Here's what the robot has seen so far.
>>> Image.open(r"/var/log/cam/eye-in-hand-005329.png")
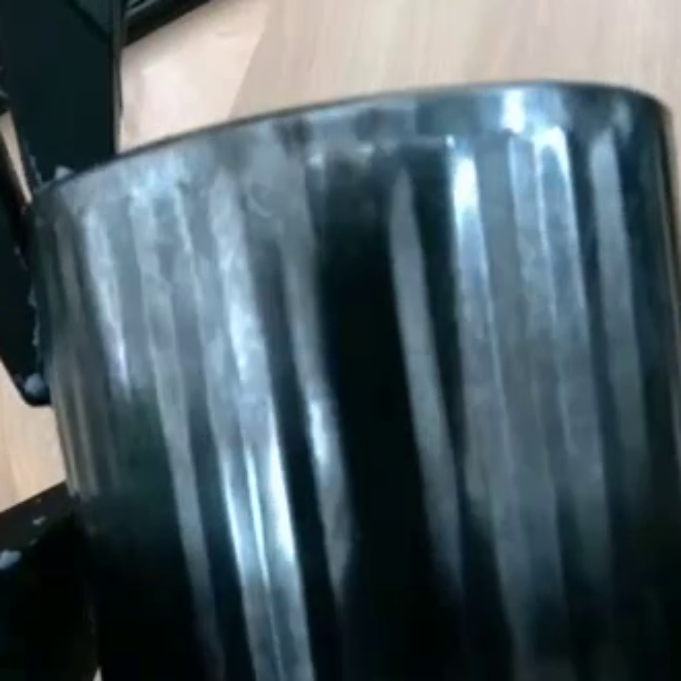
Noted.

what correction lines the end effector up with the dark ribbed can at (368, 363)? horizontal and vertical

left: 0.005 m; up: 0.035 m

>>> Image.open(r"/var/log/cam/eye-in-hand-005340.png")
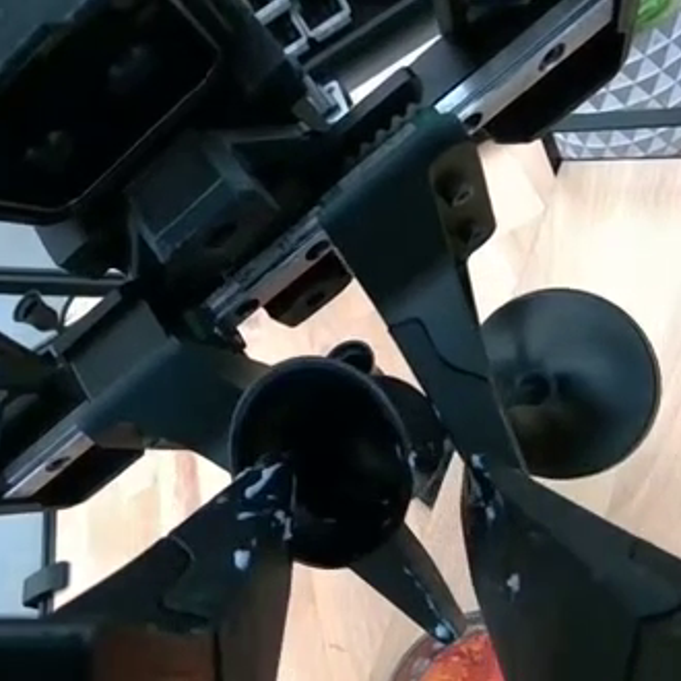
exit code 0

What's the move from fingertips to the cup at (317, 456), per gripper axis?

left: 0.009 m; up: 0.004 m; forward: 0.002 m

